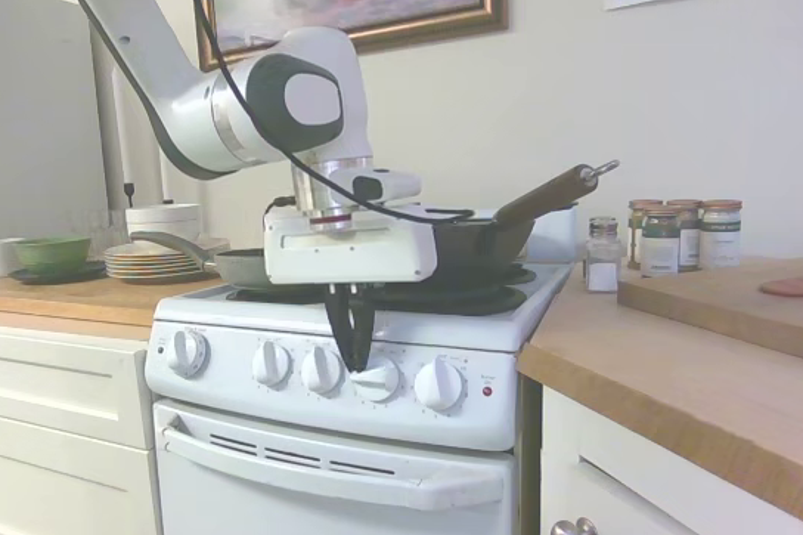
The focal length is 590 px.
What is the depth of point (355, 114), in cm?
57.6
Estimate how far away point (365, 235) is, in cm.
58.4
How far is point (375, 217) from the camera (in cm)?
56.4
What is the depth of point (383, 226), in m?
0.57
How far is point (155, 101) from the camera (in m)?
0.55
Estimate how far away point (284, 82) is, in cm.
49.0
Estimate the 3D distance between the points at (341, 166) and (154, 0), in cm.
22.6
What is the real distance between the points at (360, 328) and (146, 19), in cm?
35.7
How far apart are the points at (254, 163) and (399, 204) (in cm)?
14.1
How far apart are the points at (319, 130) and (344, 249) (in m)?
0.13
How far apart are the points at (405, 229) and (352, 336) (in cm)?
13.8
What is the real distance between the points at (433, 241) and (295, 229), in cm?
15.0
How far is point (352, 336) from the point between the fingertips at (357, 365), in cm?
3.8
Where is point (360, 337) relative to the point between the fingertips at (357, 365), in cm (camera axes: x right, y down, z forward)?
0.2, -3.3, -2.0
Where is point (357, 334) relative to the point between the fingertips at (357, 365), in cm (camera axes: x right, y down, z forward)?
-0.1, -3.6, -2.0
